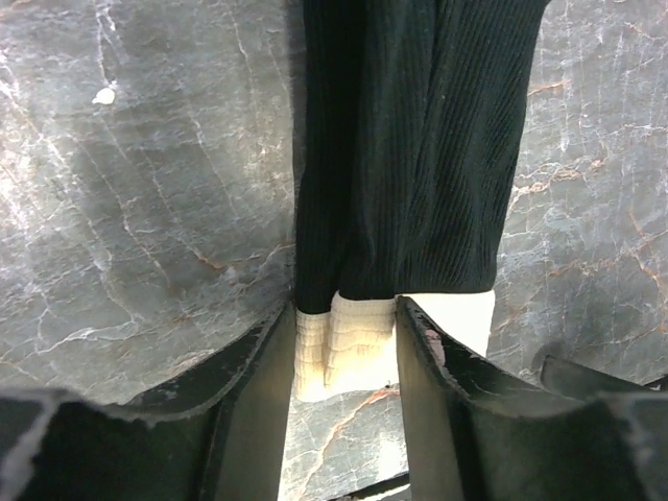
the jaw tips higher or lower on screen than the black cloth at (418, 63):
Lower.
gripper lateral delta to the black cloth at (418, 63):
Right 2.2 cm.
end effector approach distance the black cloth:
4.2 cm.
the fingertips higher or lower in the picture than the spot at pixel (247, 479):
Higher.
